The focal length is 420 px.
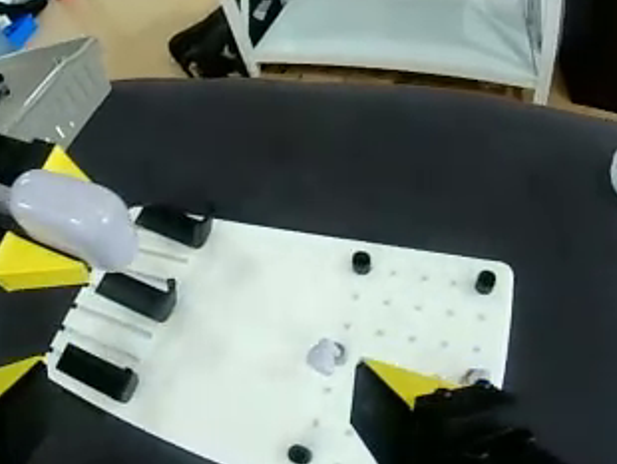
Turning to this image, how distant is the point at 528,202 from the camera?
281 mm

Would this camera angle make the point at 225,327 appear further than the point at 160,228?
No

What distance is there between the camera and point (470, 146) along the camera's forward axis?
318mm

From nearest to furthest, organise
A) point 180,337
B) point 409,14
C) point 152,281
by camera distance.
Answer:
point 180,337 < point 152,281 < point 409,14

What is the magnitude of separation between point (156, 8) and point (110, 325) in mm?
2759

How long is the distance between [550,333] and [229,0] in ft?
4.944

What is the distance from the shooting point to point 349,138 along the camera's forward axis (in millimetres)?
344

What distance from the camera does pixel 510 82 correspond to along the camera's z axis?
1.258m

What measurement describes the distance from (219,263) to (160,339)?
0.217ft

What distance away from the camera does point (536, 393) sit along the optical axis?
20.8 cm

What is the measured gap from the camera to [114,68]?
2003mm

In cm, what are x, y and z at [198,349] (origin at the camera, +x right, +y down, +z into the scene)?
(-6.7, 7.4, 25.1)

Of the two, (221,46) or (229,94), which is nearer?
(229,94)

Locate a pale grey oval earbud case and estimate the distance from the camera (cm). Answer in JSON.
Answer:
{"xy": [74, 216], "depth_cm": 12.9}

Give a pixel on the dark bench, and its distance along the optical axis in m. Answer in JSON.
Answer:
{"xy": [438, 184], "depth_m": 0.303}

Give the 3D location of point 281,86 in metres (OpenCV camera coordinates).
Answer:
(-0.023, -0.144, 0.401)

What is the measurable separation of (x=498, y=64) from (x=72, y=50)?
4.315ft

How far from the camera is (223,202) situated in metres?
0.326

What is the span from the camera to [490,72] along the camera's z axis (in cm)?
126.4

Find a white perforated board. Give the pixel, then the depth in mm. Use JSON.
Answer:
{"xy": [418, 323], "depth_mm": 240}
